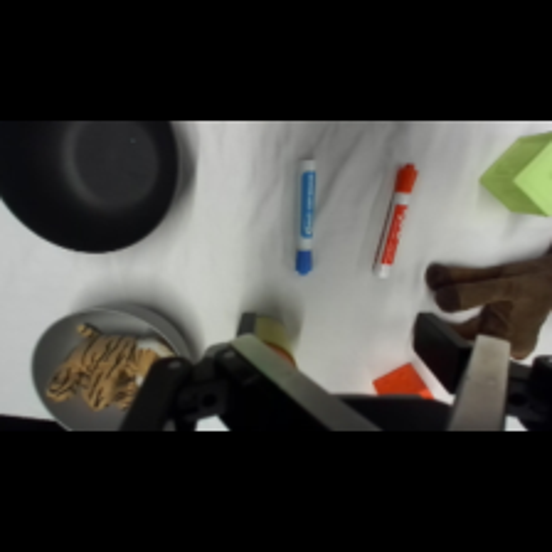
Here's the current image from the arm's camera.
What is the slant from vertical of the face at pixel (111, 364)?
60°
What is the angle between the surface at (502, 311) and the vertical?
14°
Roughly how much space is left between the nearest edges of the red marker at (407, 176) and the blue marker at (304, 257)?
7.1 centimeters
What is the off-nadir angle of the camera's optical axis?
15°
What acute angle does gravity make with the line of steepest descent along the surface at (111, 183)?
89°
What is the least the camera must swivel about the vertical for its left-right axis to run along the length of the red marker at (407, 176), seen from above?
80°
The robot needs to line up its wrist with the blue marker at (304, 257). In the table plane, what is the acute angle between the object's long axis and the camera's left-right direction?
89°
